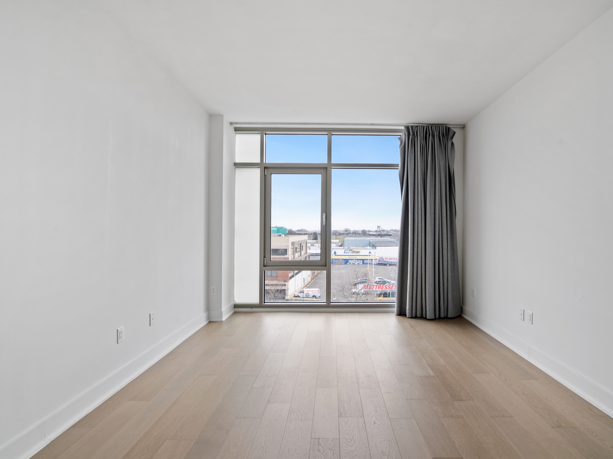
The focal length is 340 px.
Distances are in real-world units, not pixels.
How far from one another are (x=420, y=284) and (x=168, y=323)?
9.88 feet

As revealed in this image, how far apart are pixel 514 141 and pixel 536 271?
1277 millimetres

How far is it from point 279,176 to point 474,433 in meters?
3.73

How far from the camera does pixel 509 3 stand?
2.10 meters

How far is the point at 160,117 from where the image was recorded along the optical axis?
306cm

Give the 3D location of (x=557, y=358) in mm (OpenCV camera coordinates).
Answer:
(1956, 1008, 2617)

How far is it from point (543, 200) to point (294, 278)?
3110 millimetres

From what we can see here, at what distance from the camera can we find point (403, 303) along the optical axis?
4563 mm

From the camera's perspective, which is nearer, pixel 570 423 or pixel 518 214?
pixel 570 423

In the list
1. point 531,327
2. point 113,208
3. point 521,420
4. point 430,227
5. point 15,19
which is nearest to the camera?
point 15,19

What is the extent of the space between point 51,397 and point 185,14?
95.9 inches

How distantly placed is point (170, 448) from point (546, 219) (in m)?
3.12

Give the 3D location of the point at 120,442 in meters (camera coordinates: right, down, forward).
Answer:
(-0.98, 1.12, 1.84)

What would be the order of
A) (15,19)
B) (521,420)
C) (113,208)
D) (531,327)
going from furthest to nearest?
1. (531,327)
2. (113,208)
3. (521,420)
4. (15,19)

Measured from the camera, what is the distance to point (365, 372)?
2.71 m

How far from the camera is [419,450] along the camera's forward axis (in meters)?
1.73

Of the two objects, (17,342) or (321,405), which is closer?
(17,342)

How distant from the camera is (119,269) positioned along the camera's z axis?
2.48 m

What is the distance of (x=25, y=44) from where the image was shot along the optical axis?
5.71ft

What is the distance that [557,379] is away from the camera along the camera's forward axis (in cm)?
258

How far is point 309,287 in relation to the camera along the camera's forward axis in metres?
4.85

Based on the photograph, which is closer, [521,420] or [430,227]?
[521,420]

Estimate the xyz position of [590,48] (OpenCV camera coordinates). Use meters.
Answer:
(1.96, -1.25, 2.31)
